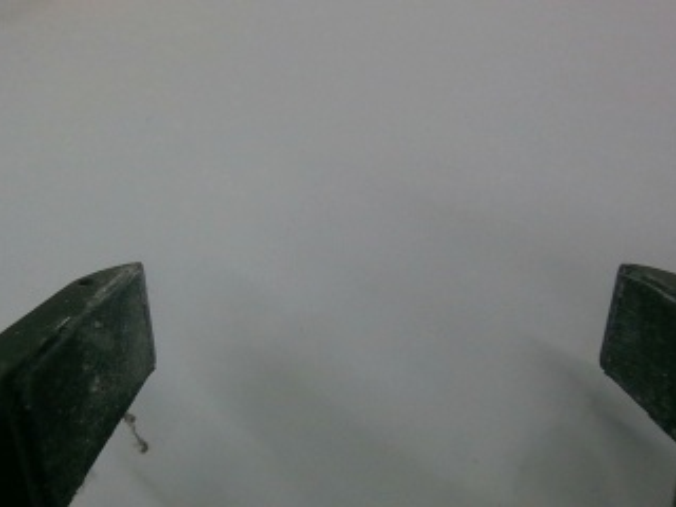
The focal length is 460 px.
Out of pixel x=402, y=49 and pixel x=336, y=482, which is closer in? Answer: pixel x=336, y=482
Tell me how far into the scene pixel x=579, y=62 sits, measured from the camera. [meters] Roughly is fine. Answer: roughly 0.17 meters
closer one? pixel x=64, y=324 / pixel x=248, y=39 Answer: pixel x=64, y=324
